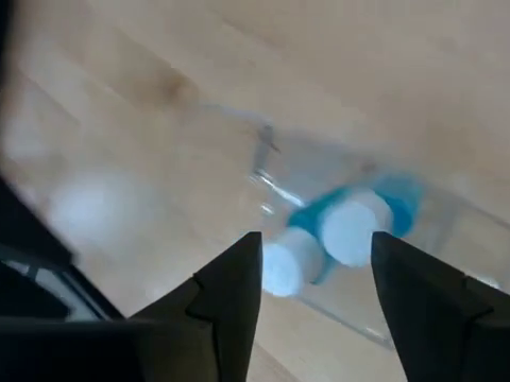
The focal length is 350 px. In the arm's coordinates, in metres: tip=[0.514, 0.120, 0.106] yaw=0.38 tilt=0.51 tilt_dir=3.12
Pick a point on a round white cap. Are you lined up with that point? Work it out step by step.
Round white cap: pixel (361, 216)
Where the gripper would land: (350, 223)
Error right in the picture ≈ 0.004 m
Error up in the picture ≈ 0.003 m
Picture right, in the arm's axes = (cos(yaw), sin(yaw)) = (cos(0.38), sin(0.38)) = (0.929, 0.371)
Picture up, in the arm's axes = (-sin(yaw), cos(yaw)) = (-0.371, 0.929)
Move = error right × picture right + error up × picture up = 0.004 × (0.929, 0.371) + 0.003 × (-0.371, 0.929) = (0.003, 0.004) m
New position = tip + move = (0.514, 0.120) + (0.003, 0.004) = (0.517, 0.124) m
Distance to move = √(0.003² + 0.004²) = 0.005 m
Lined up (within 0.02 m)? 0.005 < 0.02, so yes
